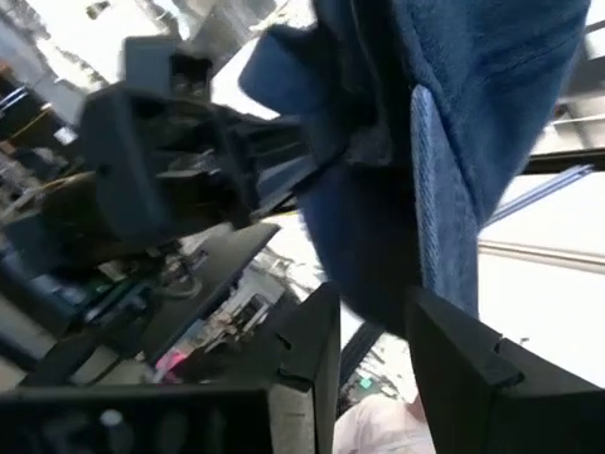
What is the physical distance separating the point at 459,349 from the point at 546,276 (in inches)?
119.89

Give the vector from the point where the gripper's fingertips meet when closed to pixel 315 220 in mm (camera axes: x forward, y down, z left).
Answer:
(112, -24, 13)

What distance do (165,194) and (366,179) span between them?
0.09m

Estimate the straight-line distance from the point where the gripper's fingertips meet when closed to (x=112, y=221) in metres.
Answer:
0.12

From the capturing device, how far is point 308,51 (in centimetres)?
20.9

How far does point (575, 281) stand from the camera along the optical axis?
2.43m

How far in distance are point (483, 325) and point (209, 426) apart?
59 millimetres

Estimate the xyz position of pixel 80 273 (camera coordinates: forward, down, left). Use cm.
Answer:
(29.2, 3.2, 15.1)

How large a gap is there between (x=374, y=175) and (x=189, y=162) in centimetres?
8.8

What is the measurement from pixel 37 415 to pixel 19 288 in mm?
289

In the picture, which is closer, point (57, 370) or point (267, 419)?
point (267, 419)

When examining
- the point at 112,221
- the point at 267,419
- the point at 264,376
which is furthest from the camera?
the point at 112,221

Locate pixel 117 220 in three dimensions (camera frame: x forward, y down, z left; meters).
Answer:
(0.167, -0.003, 0.072)

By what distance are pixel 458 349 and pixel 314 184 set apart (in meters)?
0.16

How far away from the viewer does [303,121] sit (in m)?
0.22

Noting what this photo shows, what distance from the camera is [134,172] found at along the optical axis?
16.2cm

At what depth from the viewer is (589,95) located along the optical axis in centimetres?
103.3

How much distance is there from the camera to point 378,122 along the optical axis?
7.75 inches

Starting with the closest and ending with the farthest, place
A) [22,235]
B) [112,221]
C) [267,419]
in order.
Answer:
[267,419] → [112,221] → [22,235]

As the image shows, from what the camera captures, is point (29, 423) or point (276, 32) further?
point (276, 32)

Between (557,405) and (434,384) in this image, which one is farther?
(434,384)

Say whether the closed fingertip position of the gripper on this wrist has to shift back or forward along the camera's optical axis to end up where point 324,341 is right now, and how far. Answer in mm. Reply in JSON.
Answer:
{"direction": "back", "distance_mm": 36}

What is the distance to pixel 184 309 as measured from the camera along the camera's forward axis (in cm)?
90.0

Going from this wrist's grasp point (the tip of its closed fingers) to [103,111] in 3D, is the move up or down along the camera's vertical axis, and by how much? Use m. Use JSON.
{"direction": "up", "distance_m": 0.064}

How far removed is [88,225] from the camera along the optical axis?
0.830 feet

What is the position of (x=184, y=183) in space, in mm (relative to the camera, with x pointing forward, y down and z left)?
(188, -19, 52)

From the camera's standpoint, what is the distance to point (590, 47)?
37.44 inches
